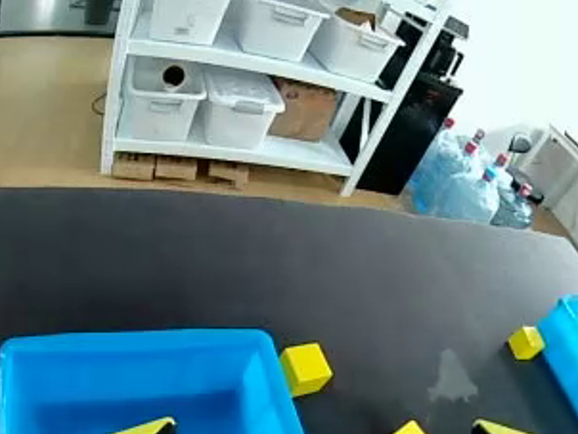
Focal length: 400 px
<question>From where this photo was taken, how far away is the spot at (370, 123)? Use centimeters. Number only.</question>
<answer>178.7</answer>
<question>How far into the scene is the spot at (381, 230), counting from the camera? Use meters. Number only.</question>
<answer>0.506</answer>
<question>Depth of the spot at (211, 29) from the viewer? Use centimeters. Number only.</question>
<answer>126.3</answer>
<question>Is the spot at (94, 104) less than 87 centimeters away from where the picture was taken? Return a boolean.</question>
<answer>False</answer>
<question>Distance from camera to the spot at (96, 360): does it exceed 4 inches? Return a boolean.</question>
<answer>True</answer>
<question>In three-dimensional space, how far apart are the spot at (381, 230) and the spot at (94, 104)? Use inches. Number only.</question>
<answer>74.7</answer>
